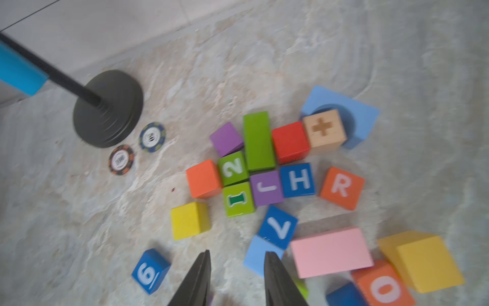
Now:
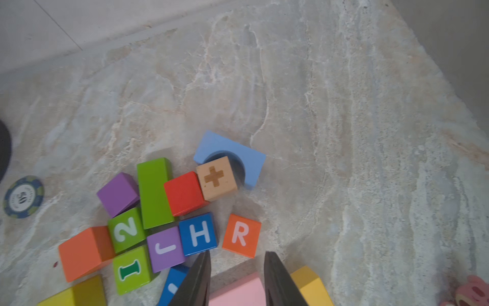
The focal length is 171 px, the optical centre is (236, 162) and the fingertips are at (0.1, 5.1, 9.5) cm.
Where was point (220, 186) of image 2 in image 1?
[328, 136]
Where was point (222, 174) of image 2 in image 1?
[330, 125]
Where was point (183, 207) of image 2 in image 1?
[289, 152]
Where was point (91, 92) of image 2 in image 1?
[201, 58]
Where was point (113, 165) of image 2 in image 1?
[218, 118]
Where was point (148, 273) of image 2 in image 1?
[252, 205]
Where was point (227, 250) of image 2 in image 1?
[325, 199]
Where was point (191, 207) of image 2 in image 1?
[298, 152]
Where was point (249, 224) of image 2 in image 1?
[351, 178]
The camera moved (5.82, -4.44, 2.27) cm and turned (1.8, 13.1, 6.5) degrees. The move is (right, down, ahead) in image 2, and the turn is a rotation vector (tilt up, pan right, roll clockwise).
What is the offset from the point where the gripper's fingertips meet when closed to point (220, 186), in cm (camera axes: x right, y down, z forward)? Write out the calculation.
Match in image 1: (328, 136)
Lens distortion: small
Corrected for the turn = (328, 136) rotated by (-1.8, -13.1, -6.5) degrees = (279, 136)
Shift in x = 279 − 220 = 59 px
Pixels from centre = 279 − 236 = 43 px
Depth = (focal length × move right − pixels from centre × move ahead) ÷ shift = (171 × 5.82 − 43 × 2.27) ÷ 59 = (995.22 − 97.61) ÷ 59 = 897.61 ÷ 59 = 15.2 cm
Right of the camera = (x − centre x) × depth ÷ focal length = (220 − 236) × 15.2 ÷ 171 = -1.4 cm
Down from the camera = (y − centre y) × depth ÷ focal length = (186 − 162) × 15.2 ÷ 171 = 2.1 cm
Offset = (right, down, depth) − fingertips = (-1.4, 2.1, 15.2) − (0.1, 5.1, 9.5) = (-1.5, -3.0, 5.7) cm
If I closed now, would that point be between the fingertips? no
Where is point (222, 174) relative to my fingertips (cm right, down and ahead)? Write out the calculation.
Match in image 1: (330, 125)
Lens distortion: small
Corrected for the turn = (330, 125) rotated by (-1.8, -13.1, -6.5) degrees = (280, 126)
Shift in x = 280 − 222 = 58 px
Pixels from centre = 280 − 236 = 44 px
Depth = (focal length × move right − pixels from centre × move ahead) ÷ shift = (171 × 5.82 − 44 × 2.27) ÷ 58 = (995.22 − 99.88) ÷ 58 = 895.34 ÷ 58 = 15.4 cm
Right of the camera = (x − centre x) × depth ÷ focal length = (222 − 236) × 15.4 ÷ 171 = -1.3 cm
Down from the camera = (y − centre y) × depth ÷ focal length = (174 − 162) × 15.4 ÷ 171 = 1.1 cm
Offset = (right, down, depth) − fingertips = (-1.3, 1.1, 15.4) − (0.1, 5.1, 9.5) = (-1.4, -4.0, 5.9) cm
If I closed now, would that point be between the fingertips? no
